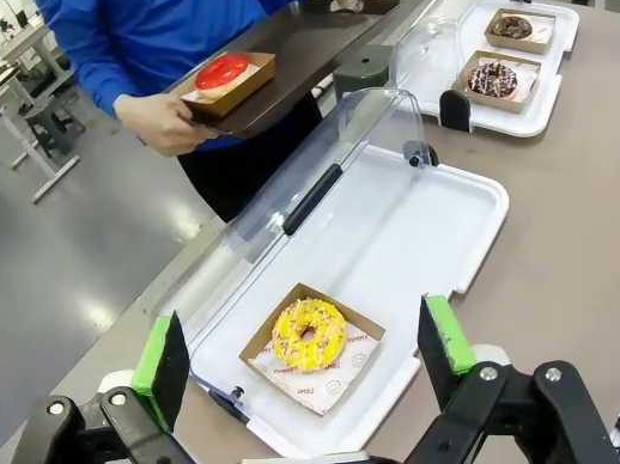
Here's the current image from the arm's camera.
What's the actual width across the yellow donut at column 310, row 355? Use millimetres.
93 millimetres

